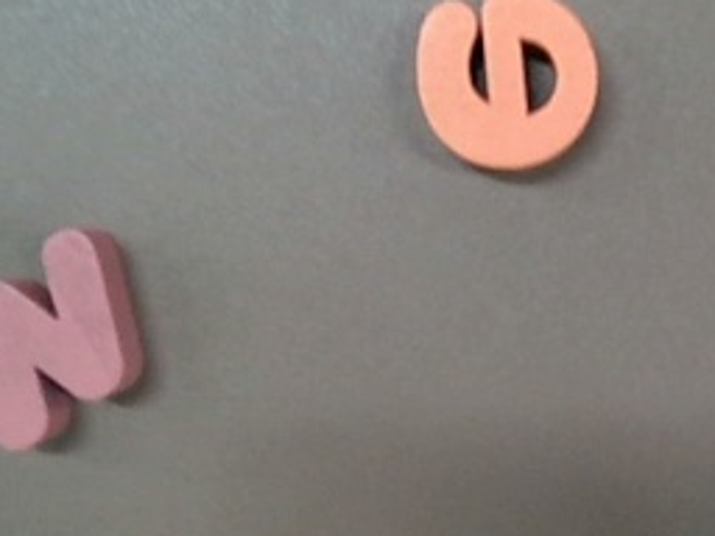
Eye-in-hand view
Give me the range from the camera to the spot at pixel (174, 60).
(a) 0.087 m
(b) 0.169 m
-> b
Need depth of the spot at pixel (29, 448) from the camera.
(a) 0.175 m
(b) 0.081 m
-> a
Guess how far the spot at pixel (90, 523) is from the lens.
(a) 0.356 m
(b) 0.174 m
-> b
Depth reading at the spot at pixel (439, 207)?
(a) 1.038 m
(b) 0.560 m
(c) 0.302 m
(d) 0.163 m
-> d
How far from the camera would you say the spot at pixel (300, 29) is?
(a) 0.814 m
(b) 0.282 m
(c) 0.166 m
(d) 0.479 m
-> c
